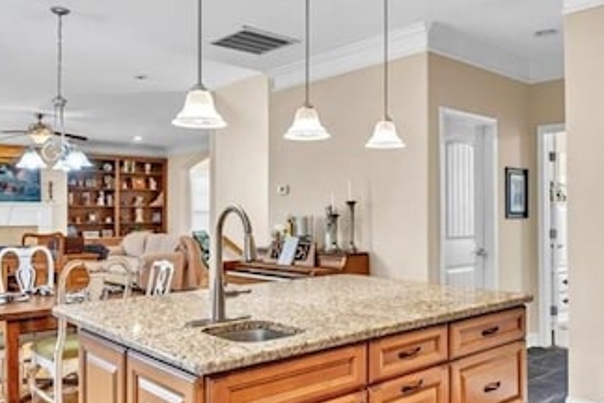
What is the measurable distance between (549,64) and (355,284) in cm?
329

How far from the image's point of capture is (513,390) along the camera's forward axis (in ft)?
8.58

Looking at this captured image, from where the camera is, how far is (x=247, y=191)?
6208 mm

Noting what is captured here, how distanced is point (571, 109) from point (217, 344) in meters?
2.84

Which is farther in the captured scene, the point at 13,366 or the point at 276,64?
the point at 276,64

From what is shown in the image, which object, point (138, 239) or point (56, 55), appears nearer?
point (56, 55)

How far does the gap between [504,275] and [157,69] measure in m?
3.80

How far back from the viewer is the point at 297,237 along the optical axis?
5.08 m

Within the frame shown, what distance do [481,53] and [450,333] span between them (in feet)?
10.6

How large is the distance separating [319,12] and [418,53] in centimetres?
85

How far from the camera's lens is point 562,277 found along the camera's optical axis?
6014 mm

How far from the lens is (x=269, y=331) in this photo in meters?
2.14

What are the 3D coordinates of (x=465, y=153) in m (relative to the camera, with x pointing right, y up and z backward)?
(1.43, 0.41, -5.10)

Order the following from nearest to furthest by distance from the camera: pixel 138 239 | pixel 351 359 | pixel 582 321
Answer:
pixel 351 359
pixel 582 321
pixel 138 239

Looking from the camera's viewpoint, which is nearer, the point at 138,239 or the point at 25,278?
the point at 25,278

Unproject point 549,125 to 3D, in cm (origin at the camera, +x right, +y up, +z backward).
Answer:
(228, 69, -534)

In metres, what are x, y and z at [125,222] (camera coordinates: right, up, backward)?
(-3.59, -0.44, -12.43)

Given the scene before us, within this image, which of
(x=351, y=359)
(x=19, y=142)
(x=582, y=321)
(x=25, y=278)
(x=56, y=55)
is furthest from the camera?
(x=19, y=142)

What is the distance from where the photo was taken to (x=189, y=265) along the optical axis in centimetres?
728

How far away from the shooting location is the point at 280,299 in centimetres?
267

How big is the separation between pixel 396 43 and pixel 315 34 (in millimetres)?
628

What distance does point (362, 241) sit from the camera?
4.88m

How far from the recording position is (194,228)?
1194cm
